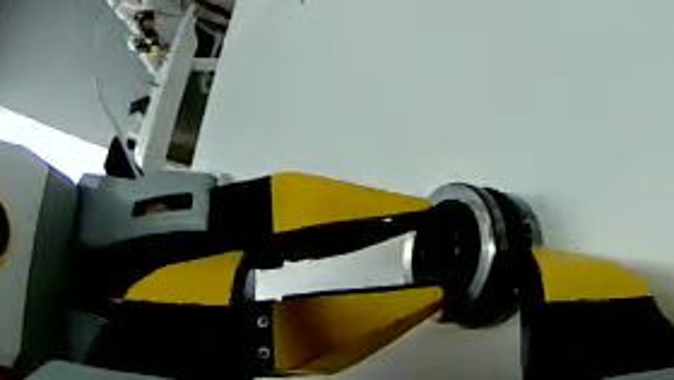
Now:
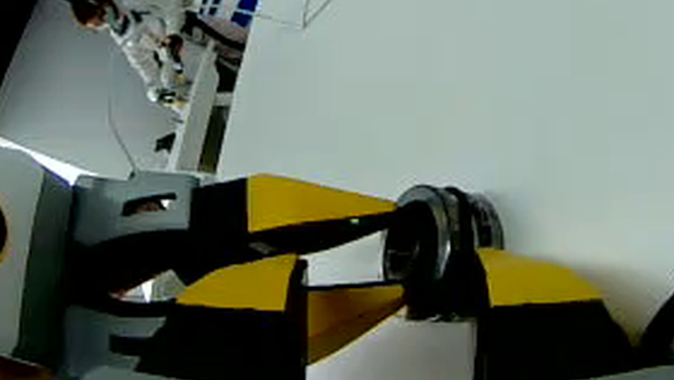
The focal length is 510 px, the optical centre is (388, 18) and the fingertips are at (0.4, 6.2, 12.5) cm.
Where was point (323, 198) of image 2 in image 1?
[353, 196]
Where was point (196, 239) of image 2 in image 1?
[210, 236]
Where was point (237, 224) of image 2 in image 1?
[260, 226]
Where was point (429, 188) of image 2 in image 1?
[468, 187]
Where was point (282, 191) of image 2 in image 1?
[310, 189]
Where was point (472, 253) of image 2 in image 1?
[525, 252]
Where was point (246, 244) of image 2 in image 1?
[269, 246]
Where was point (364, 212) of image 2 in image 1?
[396, 211]
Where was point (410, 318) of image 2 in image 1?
[443, 321]
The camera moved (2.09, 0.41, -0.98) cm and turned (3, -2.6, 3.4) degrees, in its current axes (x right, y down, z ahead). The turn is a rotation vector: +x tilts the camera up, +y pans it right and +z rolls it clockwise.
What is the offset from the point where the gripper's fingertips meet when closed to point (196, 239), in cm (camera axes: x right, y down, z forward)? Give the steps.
In image 1: (210, 236)
Lens distortion: too large to triangulate
Depth ≈ 14.8 cm
Right of the camera ≈ -6.3 cm
Down from the camera ≈ 7.3 cm
Offset = (right, down, depth) - fingertips = (-6.3, 7.3, 14.8) - (0.4, 6.2, 12.5) = (-6.7, 1.1, 2.3) cm
Would closing now pinch that exact spot? no
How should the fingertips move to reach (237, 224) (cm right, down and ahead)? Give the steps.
In image 1: (260, 226)
Lens distortion: too large to triangulate
Depth ≈ 14.8 cm
Right of the camera ≈ -4.8 cm
Down from the camera ≈ 6.6 cm
Offset = (right, down, depth) - fingertips = (-4.8, 6.6, 14.8) - (0.4, 6.2, 12.5) = (-5.2, 0.4, 2.3) cm
Would closing now pinch that exact spot? no
